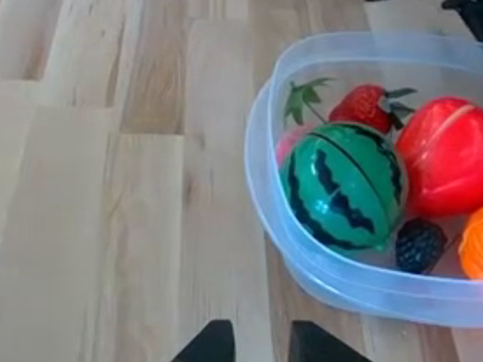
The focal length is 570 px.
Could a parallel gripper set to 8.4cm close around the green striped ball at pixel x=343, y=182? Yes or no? yes
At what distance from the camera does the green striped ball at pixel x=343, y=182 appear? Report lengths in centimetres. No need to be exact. 24
